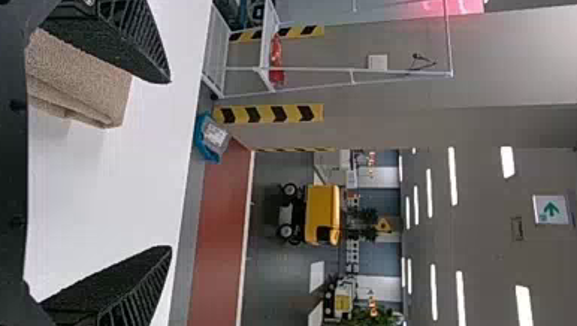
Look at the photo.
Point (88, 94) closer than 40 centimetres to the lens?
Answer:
Yes
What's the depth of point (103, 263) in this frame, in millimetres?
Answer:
373 millimetres
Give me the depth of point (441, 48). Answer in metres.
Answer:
2.096 metres
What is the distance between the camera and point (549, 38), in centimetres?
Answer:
193.4 centimetres
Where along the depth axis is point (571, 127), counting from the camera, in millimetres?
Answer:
2110 millimetres
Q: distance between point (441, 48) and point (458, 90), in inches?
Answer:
12.8 inches
